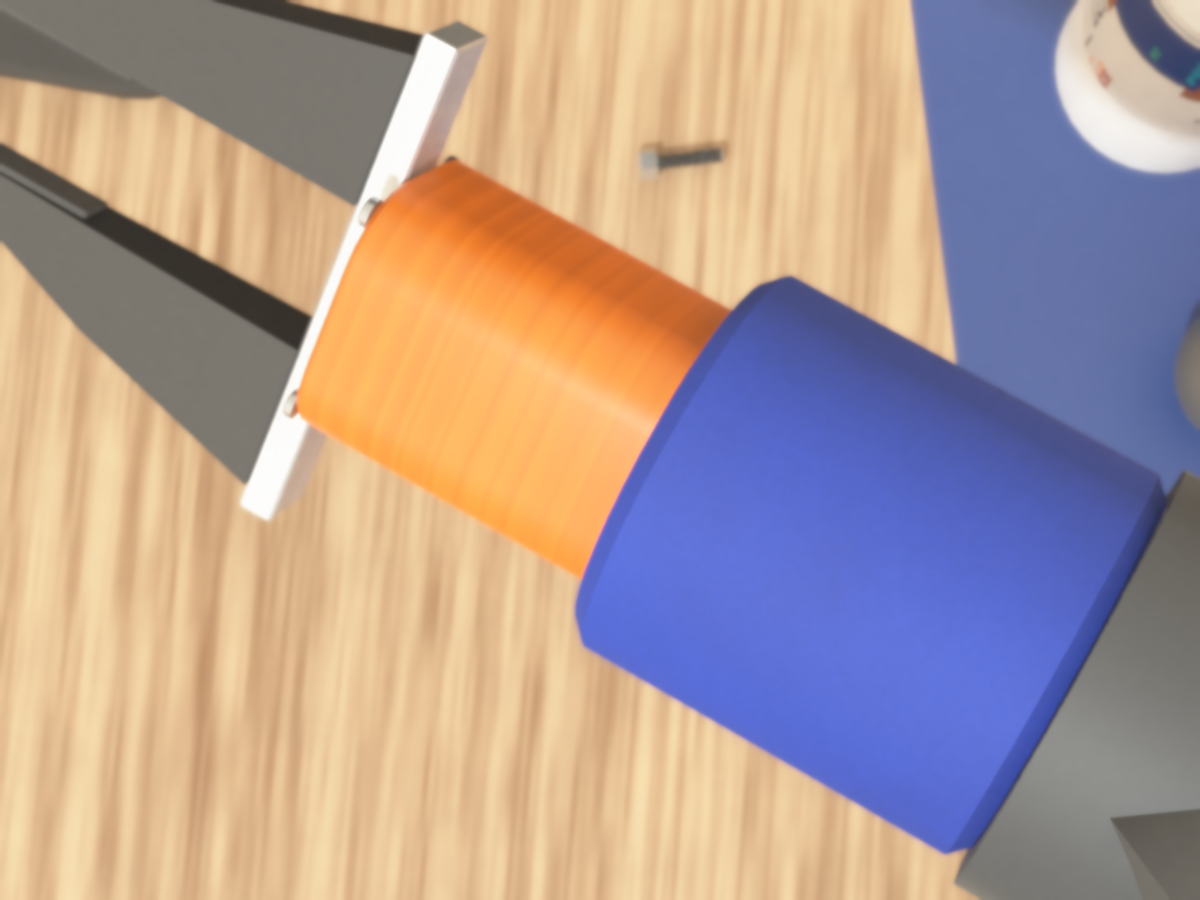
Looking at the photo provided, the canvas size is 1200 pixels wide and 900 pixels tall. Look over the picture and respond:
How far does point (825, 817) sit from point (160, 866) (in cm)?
18.0

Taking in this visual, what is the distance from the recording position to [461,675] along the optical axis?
2.300 ft

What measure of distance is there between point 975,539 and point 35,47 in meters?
0.434

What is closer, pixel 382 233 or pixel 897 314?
pixel 382 233

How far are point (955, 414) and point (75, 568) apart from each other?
1.291 ft

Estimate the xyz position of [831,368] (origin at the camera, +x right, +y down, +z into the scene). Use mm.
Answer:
(33, -12, 364)

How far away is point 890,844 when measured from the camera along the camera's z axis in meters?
0.696

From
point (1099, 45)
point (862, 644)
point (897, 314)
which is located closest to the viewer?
point (862, 644)

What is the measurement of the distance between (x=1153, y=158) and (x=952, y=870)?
20.2 centimetres

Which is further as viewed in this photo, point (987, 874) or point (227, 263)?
point (227, 263)

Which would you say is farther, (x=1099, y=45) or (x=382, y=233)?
(x=1099, y=45)

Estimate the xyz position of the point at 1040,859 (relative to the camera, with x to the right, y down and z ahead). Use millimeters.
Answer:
(61, 56, 354)

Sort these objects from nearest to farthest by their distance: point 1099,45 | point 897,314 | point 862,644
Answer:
1. point 862,644
2. point 1099,45
3. point 897,314

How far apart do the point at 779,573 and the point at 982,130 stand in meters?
0.390

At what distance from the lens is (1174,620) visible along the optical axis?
34.6 cm

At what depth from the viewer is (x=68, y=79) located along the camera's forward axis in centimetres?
71.3

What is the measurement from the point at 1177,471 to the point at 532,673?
18.6 cm

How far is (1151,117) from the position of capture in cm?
67.4

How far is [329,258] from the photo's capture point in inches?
28.18

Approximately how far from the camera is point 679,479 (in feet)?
1.174

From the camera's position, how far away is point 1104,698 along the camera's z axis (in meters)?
0.345

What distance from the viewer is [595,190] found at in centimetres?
71.9

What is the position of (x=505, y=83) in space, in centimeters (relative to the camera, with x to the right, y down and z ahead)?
(-2.7, -10.3, 72.3)
